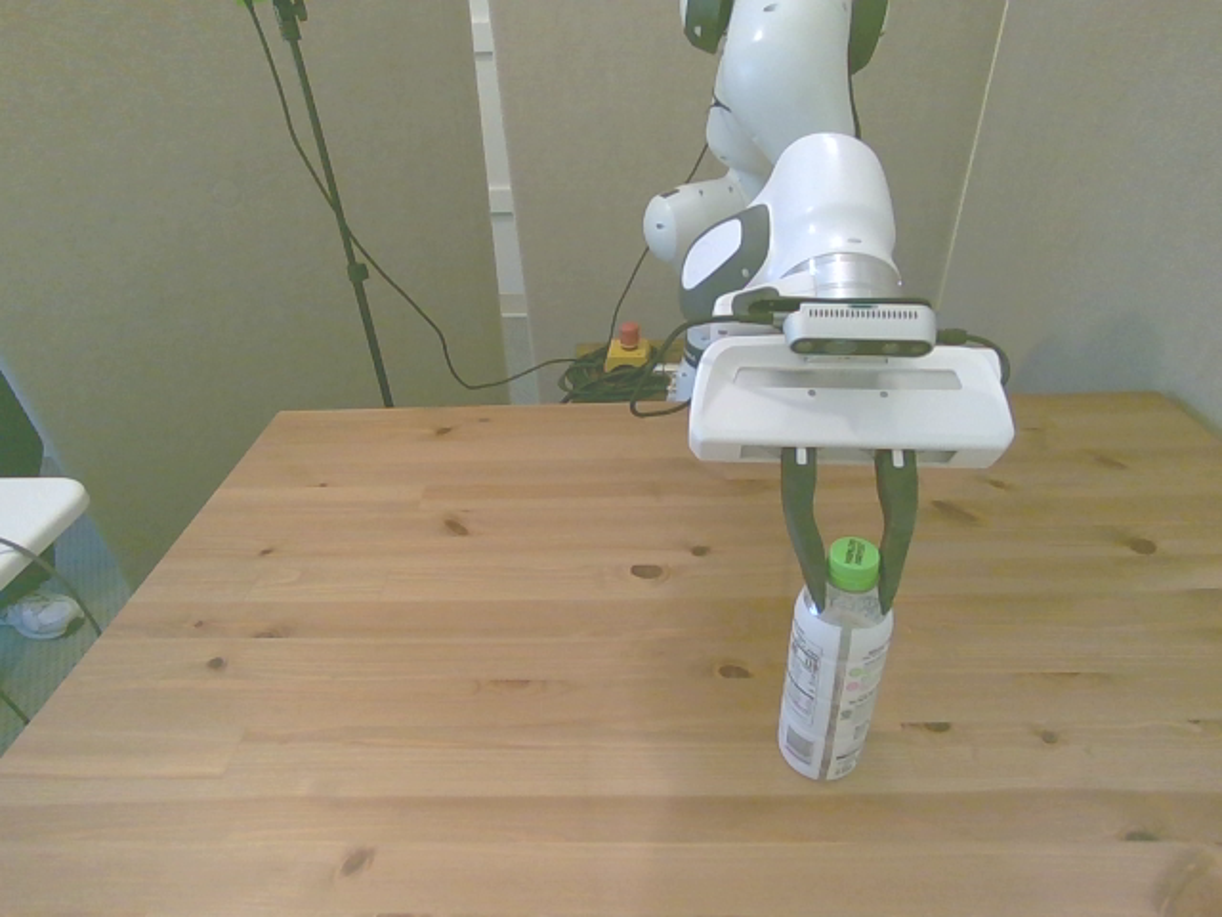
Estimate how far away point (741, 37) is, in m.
0.77
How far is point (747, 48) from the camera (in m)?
0.78
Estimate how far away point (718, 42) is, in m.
0.78
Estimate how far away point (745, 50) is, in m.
0.79
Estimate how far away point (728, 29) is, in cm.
75.2
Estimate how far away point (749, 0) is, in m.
0.73
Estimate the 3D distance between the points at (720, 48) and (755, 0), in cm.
6.5
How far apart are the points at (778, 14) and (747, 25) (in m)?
0.12
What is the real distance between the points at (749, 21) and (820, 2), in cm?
13.1
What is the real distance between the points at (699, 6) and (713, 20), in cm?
2.2
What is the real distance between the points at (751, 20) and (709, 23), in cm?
4.3
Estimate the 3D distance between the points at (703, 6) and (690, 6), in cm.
3.1
